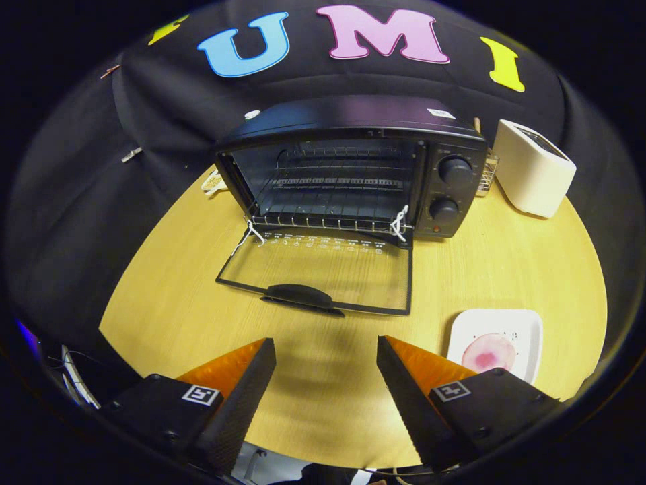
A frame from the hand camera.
- Pick the farther one: the wooden tabletop located at <497, 263> or the food located at <488, 352>.
= wooden tabletop
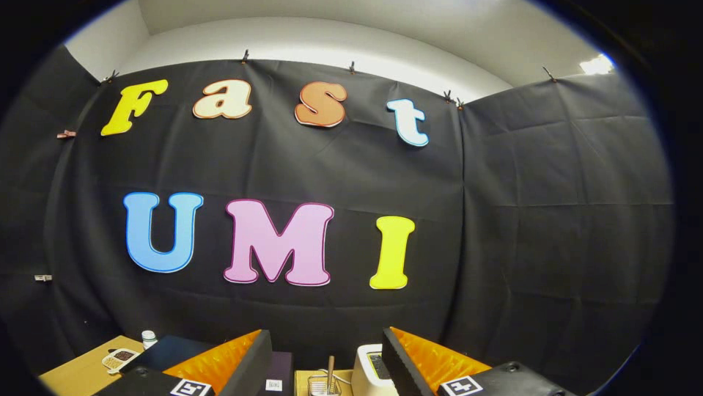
- Pick the farther one: the small white bottle located at <149, 339> or the point at <148, 298>.
= point at <148, 298>
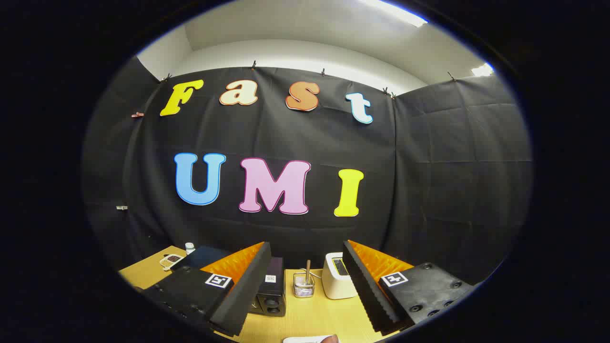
- Pick the farther one: the small bottle located at <189, 247> or the point at <307, 82>.
= point at <307, 82>
